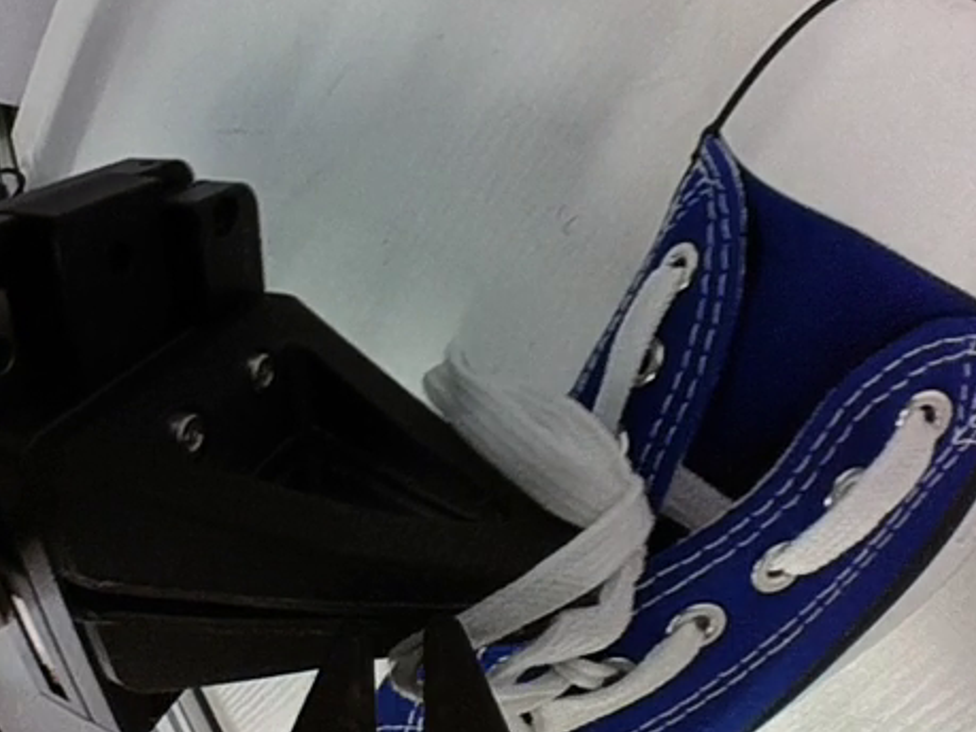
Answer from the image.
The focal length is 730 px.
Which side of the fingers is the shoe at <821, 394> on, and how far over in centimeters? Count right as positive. 6.4
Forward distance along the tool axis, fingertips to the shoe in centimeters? 2.1
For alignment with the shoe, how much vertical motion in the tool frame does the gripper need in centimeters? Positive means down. -2.6
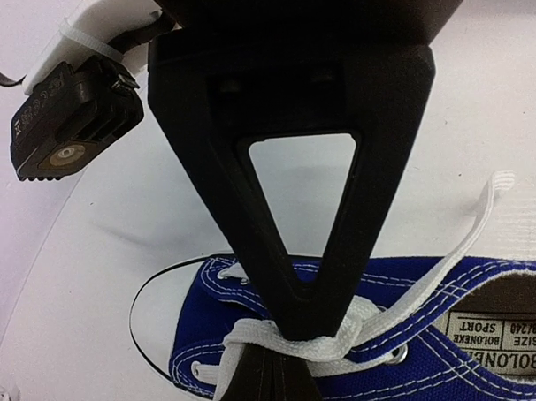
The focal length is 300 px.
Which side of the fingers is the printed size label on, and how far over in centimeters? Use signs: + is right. 9.6
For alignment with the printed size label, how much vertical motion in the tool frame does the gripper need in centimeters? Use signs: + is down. 0.9
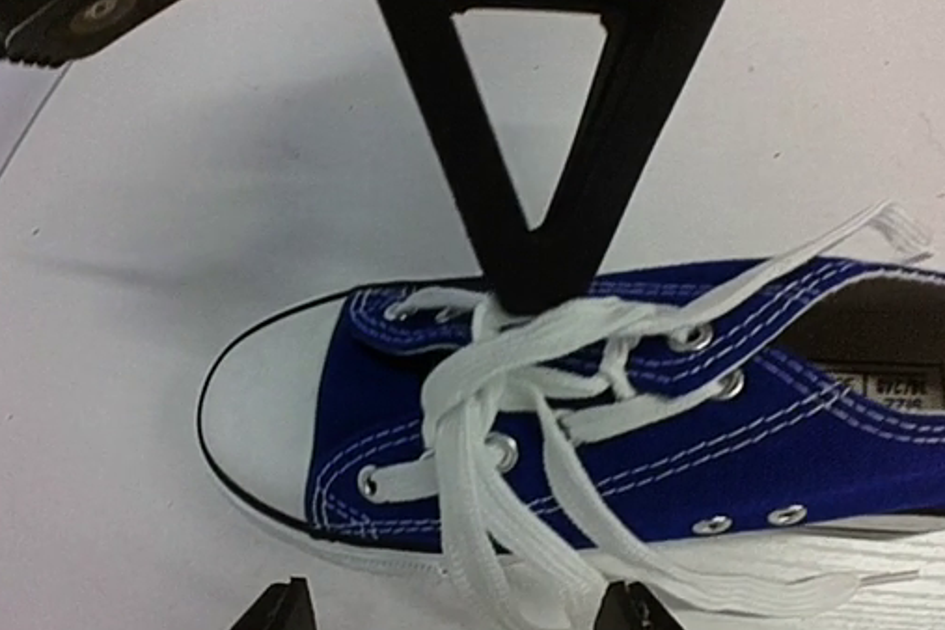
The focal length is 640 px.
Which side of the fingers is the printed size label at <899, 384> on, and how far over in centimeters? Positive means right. 11.9
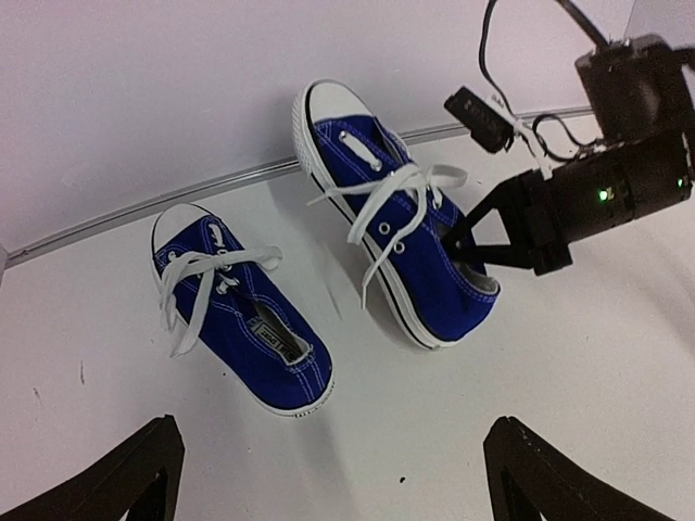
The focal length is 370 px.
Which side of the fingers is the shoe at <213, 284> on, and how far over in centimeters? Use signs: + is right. -9.7
